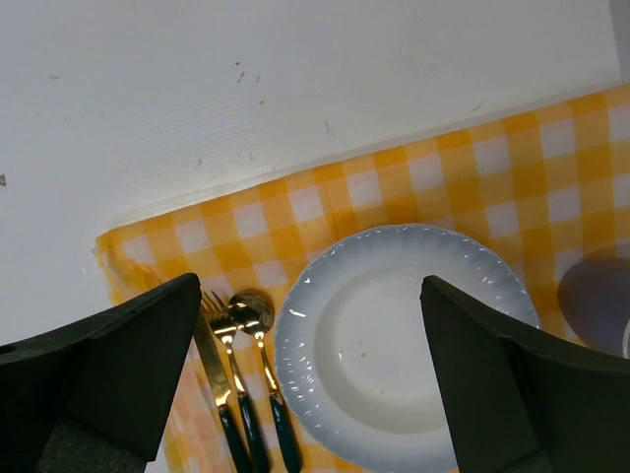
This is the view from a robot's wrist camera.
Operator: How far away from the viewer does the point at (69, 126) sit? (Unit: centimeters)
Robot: It's roughly 34.3 cm from the lens.
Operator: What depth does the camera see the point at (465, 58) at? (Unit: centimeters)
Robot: Somewhere near 30.5 cm.
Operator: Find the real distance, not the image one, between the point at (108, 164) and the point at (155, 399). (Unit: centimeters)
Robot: Looks like 29.3 cm.
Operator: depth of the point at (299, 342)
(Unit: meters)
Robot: 0.313 m or so.
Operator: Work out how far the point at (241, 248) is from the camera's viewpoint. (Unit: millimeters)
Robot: It's 319 mm away.
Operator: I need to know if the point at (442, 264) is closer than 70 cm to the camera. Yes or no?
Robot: Yes.
